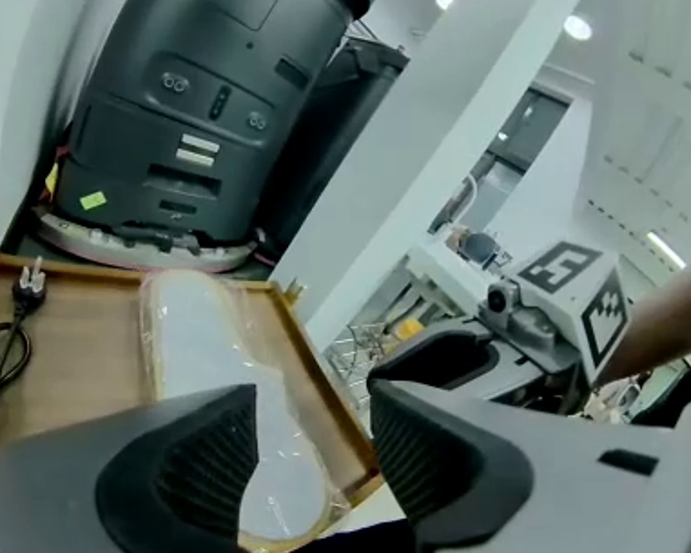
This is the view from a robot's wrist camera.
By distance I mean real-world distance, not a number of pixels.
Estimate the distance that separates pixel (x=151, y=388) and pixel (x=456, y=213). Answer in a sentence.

A straight line from pixel (x=151, y=388) to pixel (x=456, y=213) would be 125.5 centimeters long.

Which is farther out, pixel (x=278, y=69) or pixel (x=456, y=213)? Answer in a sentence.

Measured from the camera, the farther of pixel (x=278, y=69) and pixel (x=456, y=213) is pixel (x=456, y=213).

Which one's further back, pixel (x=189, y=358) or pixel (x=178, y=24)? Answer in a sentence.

Out of pixel (x=189, y=358) and pixel (x=178, y=24), the one further from the camera is pixel (x=178, y=24).

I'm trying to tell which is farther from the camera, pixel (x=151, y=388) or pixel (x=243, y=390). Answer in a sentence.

When pixel (x=151, y=388) and pixel (x=243, y=390) are compared by camera distance, the farther is pixel (x=151, y=388).

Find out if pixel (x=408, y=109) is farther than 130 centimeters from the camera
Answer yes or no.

No.

